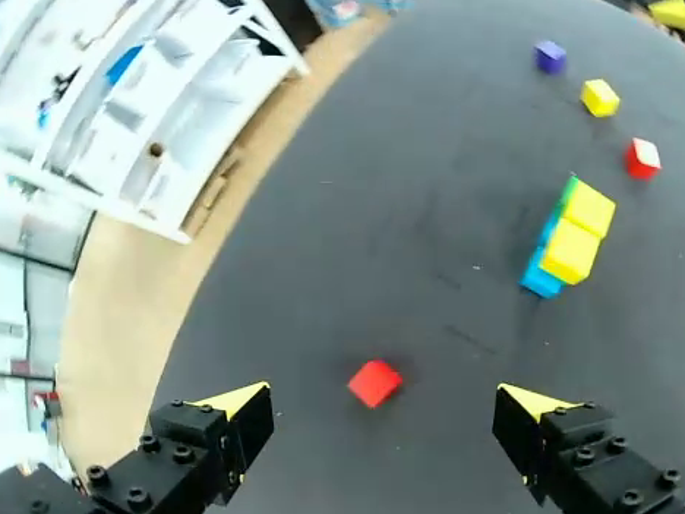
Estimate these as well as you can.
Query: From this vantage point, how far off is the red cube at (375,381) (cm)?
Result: around 24.1 cm
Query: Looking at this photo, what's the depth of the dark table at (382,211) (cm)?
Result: around 31.0 cm
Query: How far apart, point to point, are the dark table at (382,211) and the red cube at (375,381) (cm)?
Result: around 16.6 cm
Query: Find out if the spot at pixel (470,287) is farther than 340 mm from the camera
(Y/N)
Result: N
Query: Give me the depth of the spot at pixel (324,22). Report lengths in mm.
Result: around 1492 mm
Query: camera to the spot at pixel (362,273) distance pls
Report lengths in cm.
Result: around 30.2 cm
